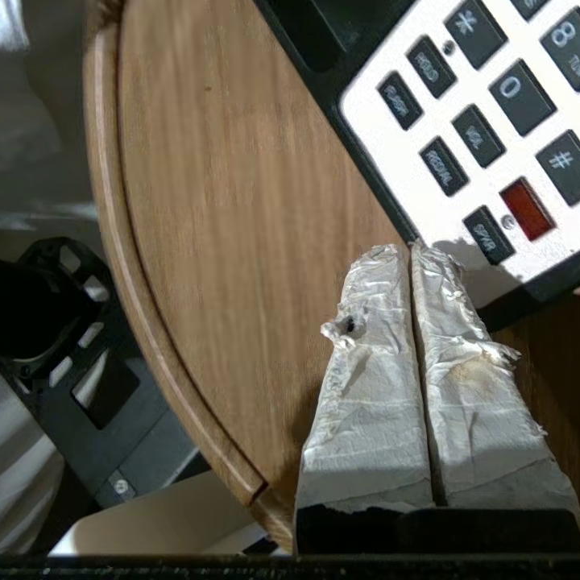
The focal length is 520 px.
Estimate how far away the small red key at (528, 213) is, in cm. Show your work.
True span ~ 1.4 cm
Opposite edges: (511, 185), (543, 235)
Apparent span = sqrt((543 - 511)**2 + (235 - 185)**2) = 59 px
Depth = focal length * true span / apparent span = 520 * 1.4 / 59 = 12.3 cm
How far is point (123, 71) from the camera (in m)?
0.254
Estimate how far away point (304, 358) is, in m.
0.225
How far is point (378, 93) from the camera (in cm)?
14.5
